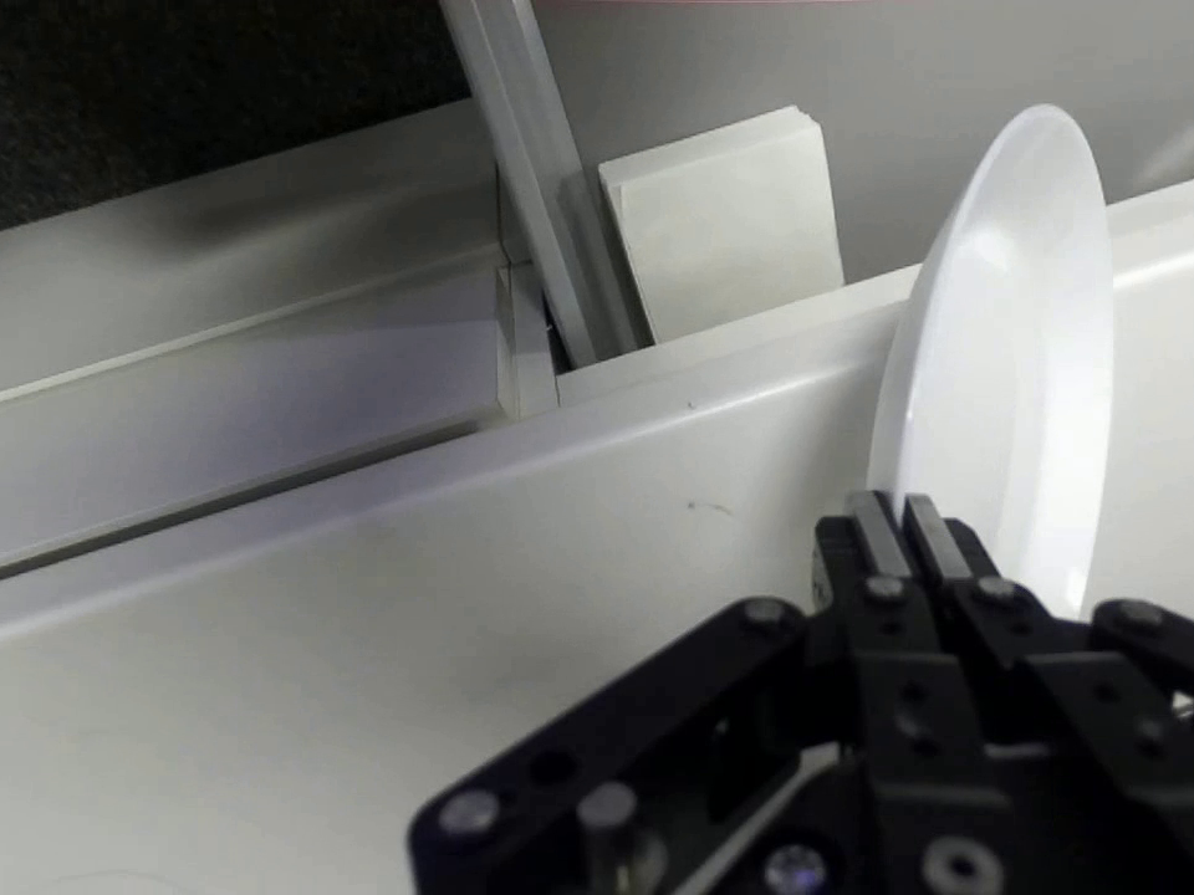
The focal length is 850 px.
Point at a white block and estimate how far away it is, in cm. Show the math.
Location: (720, 200)
Endpoints: (627, 254), (831, 191)
Size in the image = sqrt((831 - 627)^2 + (254 - 191)^2) = 214 px
True size: about 10.8 cm
Depth = focal length * true size / size in the image = 850 * 10.8 / 214 = 42.9 cm
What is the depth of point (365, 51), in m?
1.012
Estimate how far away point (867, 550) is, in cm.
14.3
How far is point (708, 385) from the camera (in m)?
0.317
